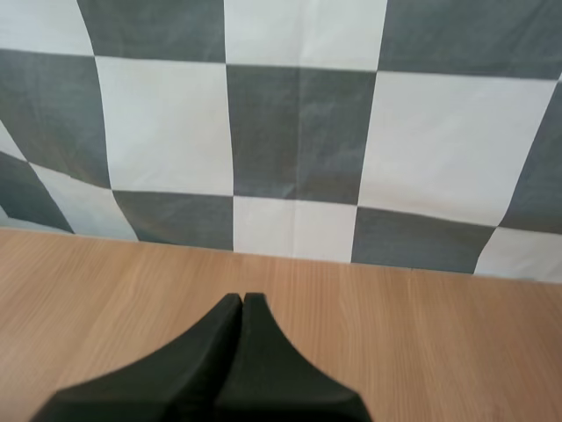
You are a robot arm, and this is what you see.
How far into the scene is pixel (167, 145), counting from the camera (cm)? 41.8
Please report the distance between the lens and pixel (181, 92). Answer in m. 0.384
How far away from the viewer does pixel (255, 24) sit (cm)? 33.6
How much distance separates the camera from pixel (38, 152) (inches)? 18.3
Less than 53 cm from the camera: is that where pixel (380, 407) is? yes
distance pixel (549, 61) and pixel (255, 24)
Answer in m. 0.270
